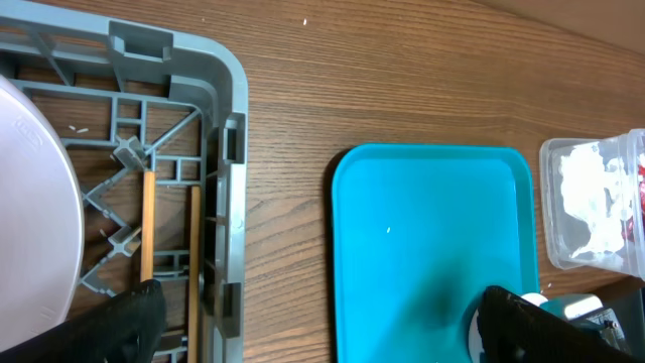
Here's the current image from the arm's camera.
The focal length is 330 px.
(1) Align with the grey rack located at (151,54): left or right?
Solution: Left.
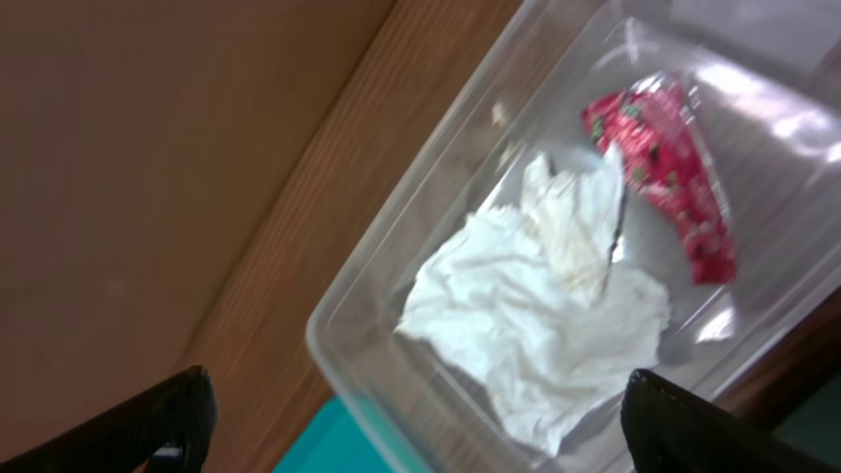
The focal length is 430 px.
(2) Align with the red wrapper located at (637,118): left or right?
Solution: Right.
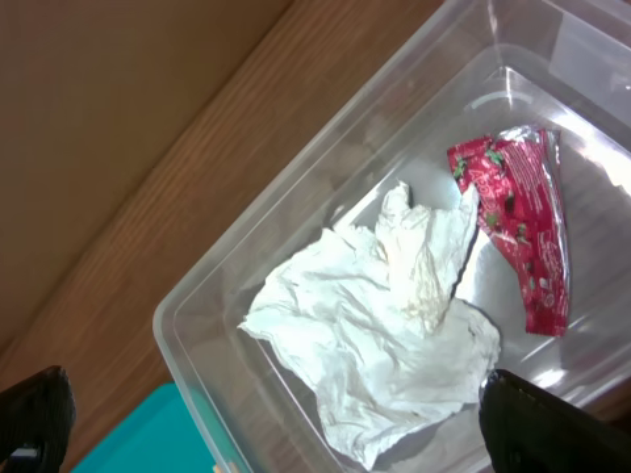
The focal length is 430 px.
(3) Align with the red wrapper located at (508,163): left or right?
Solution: Right.
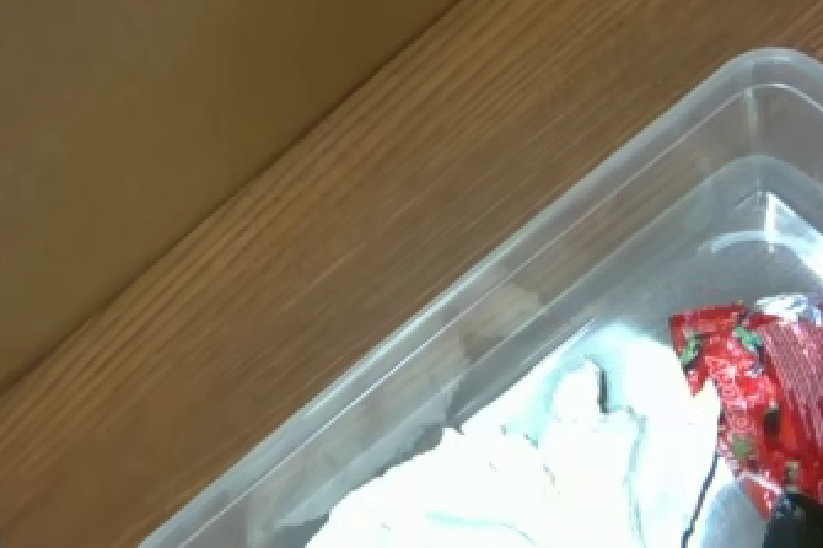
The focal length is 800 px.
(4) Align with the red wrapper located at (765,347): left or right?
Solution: Right.
